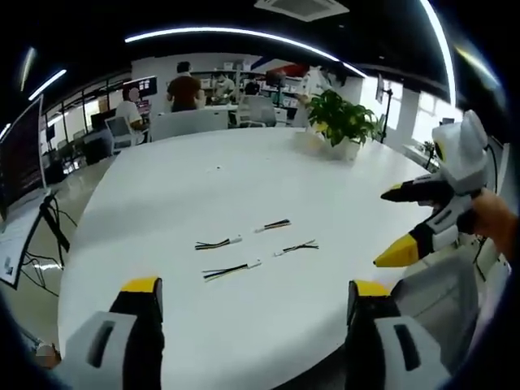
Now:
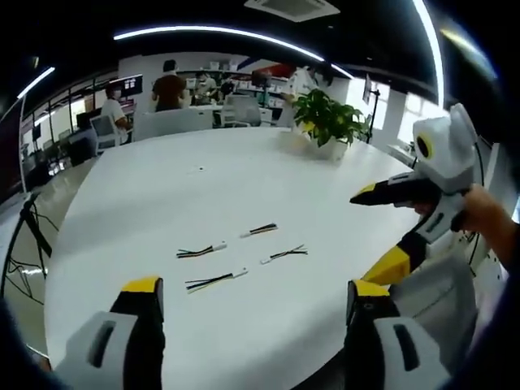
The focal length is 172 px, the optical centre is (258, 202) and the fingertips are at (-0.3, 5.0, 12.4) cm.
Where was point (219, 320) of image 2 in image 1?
[233, 307]
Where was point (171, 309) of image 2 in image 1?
[189, 297]
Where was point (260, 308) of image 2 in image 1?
[272, 297]
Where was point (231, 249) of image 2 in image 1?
[246, 243]
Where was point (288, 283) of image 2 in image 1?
[299, 275]
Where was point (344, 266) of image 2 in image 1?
[354, 260]
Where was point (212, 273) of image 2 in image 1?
[228, 263]
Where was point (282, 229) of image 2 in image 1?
[294, 224]
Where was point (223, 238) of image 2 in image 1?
[239, 232]
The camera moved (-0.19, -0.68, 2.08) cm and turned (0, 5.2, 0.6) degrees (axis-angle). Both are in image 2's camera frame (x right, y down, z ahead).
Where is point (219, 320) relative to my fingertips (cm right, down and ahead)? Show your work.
In image 1: (233, 307)
Lens distortion: too large to triangulate
Depth ≈ 19.3 cm
Right of the camera ≈ -5.4 cm
Down from the camera ≈ 16.4 cm
From the fingertips = (right, down, depth) - fingertips = (-5.4, 16.4, 19.3) - (-0.3, 5.0, 12.4) = (-5.1, 11.4, 6.9) cm
Between the fingers? no
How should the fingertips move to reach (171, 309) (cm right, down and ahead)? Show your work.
In image 1: (189, 297)
Lens distortion: too large to triangulate
Depth ≈ 19.1 cm
Right of the camera ≈ -12.6 cm
Down from the camera ≈ 15.6 cm
From the fingertips = (right, down, depth) - fingertips = (-12.6, 15.6, 19.1) - (-0.3, 5.0, 12.4) = (-12.3, 10.6, 6.7) cm
Between the fingers? no
